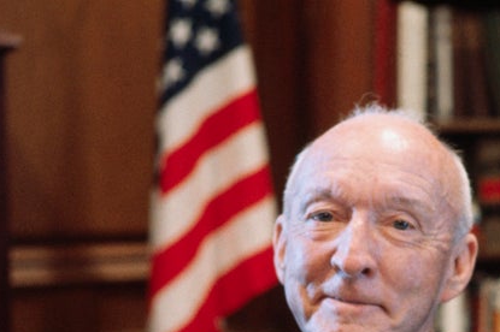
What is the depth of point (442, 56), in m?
3.12
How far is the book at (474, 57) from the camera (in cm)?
316.4
